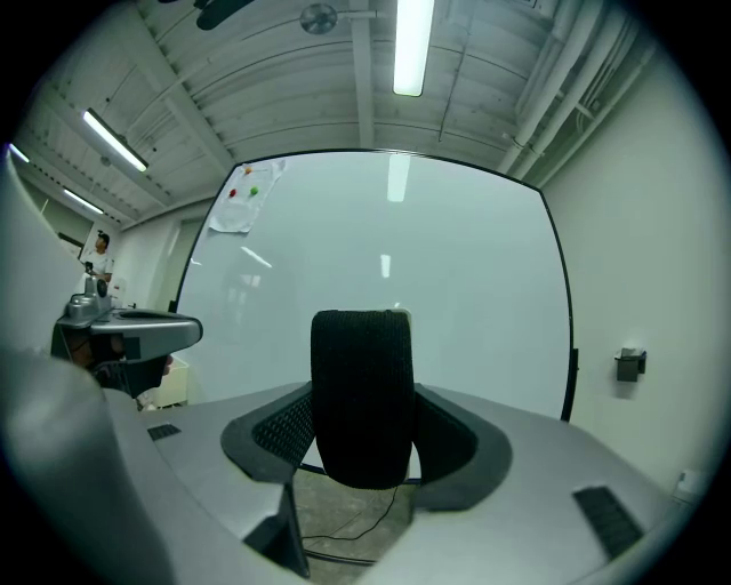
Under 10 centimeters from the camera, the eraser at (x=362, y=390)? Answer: Yes
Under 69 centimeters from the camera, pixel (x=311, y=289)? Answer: Yes
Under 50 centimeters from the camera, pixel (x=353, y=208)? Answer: Yes
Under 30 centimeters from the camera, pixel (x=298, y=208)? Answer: No
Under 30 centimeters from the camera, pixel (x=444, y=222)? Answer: No
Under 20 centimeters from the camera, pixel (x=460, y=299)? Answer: No
